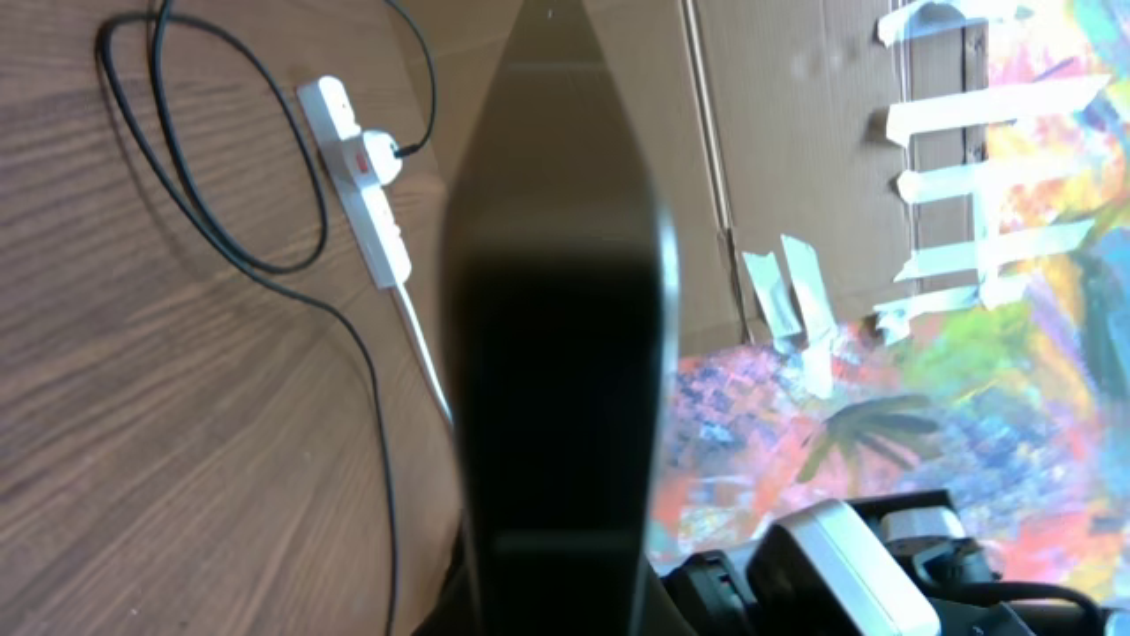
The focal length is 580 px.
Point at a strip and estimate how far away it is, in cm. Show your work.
Pixel: (1042, 241)
Endpoints: (902, 268), (1086, 233)
Apparent size = √((1086 − 902)² + (268 − 233)²) = 187 px
Physical size ≈ 31.6 cm
Depth = focal length × physical size / apparent size = 580 × 31.6 / 187 = 98.0 cm
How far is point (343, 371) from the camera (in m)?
0.487
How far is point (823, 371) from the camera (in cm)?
108.3
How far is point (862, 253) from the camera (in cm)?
99.4
